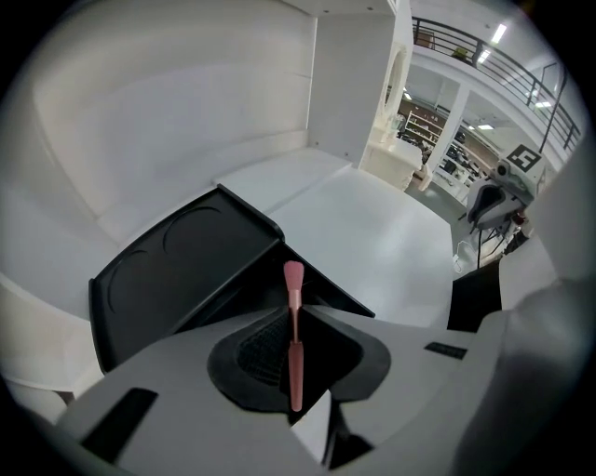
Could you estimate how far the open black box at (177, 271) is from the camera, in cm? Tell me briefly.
Roughly 11.5 cm.

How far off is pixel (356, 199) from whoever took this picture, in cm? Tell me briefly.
Maybe 32.3 cm.

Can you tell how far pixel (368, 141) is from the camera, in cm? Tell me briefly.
Pixel (368, 141) sits about 37.1 cm away.

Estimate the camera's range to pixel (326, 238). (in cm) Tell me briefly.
The camera is 24.0 cm from pixel (326, 238).

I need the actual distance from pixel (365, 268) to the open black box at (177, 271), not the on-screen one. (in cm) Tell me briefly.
Close to 25.1 cm.

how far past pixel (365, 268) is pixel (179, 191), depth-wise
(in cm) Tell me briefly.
It's 6.0 cm farther away.

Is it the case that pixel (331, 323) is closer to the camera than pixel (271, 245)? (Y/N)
Y.

